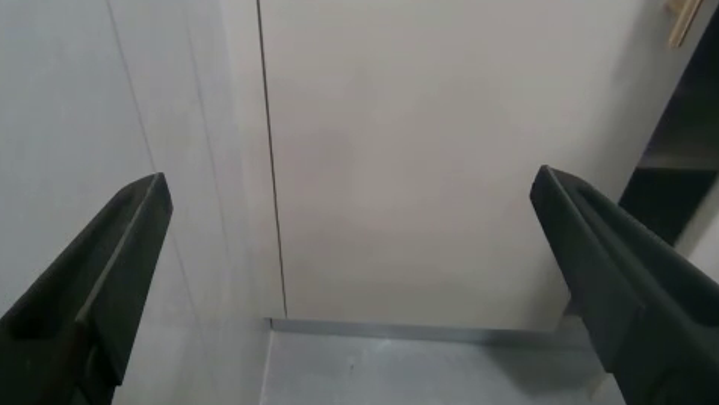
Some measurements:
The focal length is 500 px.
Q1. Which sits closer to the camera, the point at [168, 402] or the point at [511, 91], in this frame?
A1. The point at [168, 402].

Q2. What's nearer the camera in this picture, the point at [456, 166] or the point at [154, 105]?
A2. The point at [154, 105].

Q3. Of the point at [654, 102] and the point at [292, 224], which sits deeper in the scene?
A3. The point at [292, 224].

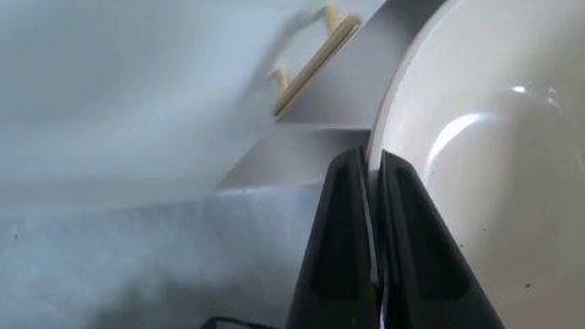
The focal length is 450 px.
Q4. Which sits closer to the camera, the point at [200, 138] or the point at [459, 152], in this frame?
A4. The point at [459, 152].

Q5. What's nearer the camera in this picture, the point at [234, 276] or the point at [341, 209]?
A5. The point at [341, 209].

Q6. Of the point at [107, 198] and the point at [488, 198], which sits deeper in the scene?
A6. The point at [107, 198].

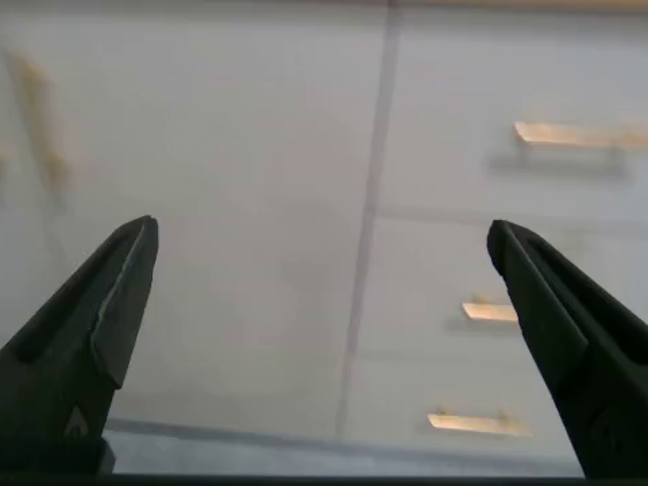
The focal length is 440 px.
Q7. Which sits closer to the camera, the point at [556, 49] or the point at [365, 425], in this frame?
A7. The point at [556, 49].

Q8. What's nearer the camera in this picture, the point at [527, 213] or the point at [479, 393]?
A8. The point at [527, 213].

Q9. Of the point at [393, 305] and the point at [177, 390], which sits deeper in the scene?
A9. The point at [177, 390].

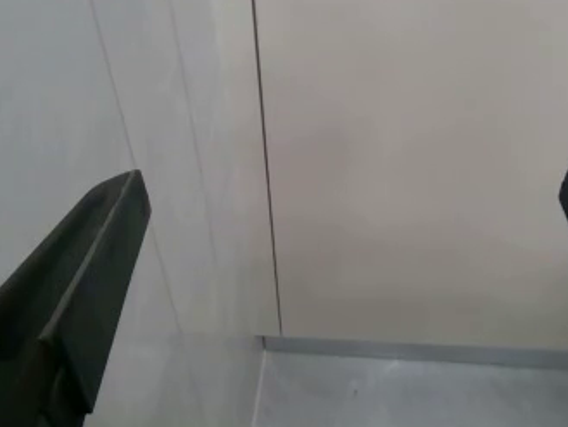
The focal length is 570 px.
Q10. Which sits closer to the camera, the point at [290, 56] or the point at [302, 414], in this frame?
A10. The point at [290, 56].

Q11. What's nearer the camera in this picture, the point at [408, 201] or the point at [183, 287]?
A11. The point at [183, 287].

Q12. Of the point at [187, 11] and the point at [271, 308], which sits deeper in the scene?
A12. The point at [271, 308].

